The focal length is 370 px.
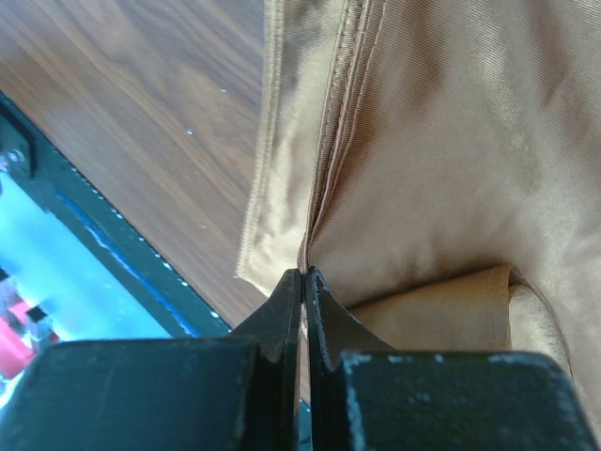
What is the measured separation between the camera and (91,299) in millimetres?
531

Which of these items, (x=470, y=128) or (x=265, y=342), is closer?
(x=265, y=342)

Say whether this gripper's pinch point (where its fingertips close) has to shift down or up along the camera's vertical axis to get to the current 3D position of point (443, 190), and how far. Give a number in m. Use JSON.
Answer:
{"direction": "up", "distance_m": 0.037}

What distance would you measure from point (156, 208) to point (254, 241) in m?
0.108

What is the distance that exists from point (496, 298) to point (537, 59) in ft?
0.339

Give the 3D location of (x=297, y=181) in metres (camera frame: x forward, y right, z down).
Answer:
(0.215, -0.006, -0.029)

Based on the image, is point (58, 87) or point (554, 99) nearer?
point (554, 99)

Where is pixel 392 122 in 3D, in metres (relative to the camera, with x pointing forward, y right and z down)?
(0.167, 0.038, -0.049)

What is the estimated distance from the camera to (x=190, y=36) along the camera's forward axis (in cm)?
20.5

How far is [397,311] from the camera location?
207 millimetres

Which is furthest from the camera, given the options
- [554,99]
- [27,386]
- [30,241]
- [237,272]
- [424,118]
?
[30,241]

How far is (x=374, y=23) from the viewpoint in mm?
148

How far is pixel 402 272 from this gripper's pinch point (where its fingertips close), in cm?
7.6

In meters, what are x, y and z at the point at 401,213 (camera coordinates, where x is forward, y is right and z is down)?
(0.187, 0.047, -0.009)

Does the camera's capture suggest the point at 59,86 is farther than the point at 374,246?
Yes

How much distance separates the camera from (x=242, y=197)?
0.251 metres

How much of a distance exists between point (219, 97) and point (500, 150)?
15.4 cm

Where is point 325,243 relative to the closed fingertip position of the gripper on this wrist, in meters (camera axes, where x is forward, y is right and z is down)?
(0.062, 0.011, -0.011)

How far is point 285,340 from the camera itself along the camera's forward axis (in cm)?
7.7

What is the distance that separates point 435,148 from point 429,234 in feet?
0.145

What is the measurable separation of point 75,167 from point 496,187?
372 millimetres

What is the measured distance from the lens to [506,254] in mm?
175

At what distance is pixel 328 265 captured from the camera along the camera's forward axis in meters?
0.213

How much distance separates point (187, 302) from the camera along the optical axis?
373 mm

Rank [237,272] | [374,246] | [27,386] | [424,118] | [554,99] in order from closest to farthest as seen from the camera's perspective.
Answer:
[27,386]
[554,99]
[424,118]
[374,246]
[237,272]

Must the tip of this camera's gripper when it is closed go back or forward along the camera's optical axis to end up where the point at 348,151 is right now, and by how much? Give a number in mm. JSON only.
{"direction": "forward", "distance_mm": 33}

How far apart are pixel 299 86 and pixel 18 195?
467 millimetres
